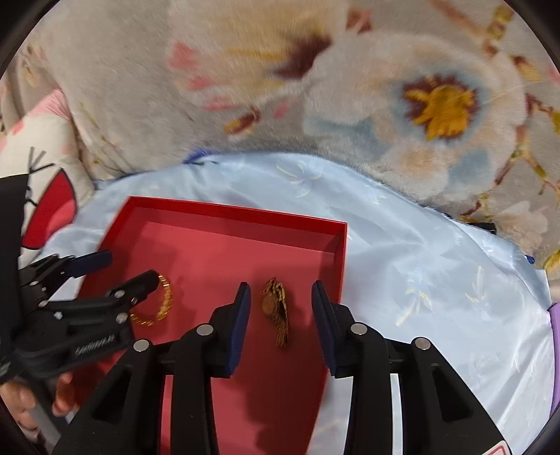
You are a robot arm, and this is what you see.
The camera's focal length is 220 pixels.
Which sits closer to the camera, point x=121, y=133 or point x=227, y=288, in this frame?
point x=227, y=288
distance from camera to point x=196, y=136 (m)? Number only.
0.244
Estimate depth: point x=241, y=256. Use m. Number only.
0.210
What's the z-distance of point x=194, y=175 from the camera (m)? Number only.
0.266
how far away is point x=227, y=288 from point x=196, y=136
Use m. Number only.
0.194
Depth reading at point x=294, y=326 (m)? Number only.
0.171
